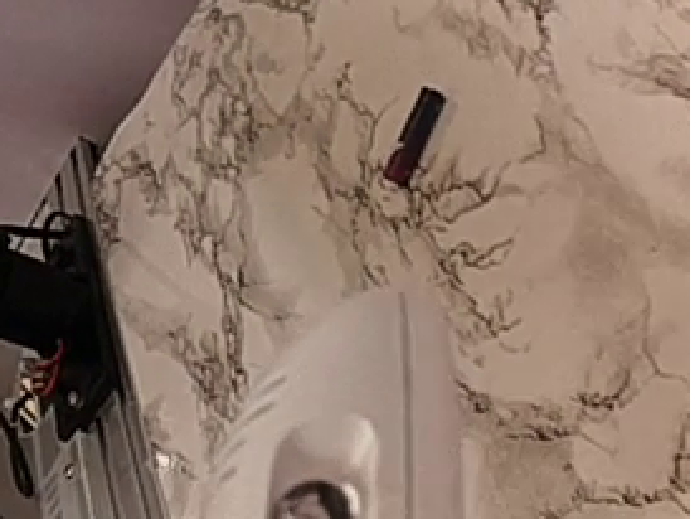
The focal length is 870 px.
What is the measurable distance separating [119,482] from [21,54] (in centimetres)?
40.4

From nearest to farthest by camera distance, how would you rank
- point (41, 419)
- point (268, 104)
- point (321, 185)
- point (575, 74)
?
point (575, 74)
point (321, 185)
point (268, 104)
point (41, 419)

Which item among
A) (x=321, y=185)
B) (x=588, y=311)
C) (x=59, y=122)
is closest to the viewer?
(x=588, y=311)

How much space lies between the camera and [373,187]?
387mm

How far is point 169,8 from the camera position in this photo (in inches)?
28.25

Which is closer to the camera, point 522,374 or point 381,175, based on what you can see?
point 522,374

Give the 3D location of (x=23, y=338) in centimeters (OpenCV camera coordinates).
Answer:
(-21.7, 5.9, 56.5)

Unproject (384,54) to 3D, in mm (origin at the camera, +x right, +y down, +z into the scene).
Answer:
(20, -100, 418)

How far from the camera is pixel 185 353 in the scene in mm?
469

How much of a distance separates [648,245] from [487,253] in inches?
2.76

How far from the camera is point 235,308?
0.444 m

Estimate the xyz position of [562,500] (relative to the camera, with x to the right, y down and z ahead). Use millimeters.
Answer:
(67, 75, 256)

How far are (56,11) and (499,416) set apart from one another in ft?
1.836

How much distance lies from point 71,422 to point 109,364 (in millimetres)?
51

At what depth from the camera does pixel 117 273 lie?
22.96 inches

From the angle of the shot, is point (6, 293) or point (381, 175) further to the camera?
point (6, 293)

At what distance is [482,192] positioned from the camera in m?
0.331

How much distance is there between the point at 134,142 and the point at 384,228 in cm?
33.0

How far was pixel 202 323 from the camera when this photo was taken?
1.527 feet

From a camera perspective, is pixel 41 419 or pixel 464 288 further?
pixel 41 419

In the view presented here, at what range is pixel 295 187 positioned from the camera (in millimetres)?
441

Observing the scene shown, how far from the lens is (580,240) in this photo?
285mm

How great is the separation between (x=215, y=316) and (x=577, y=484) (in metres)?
0.250
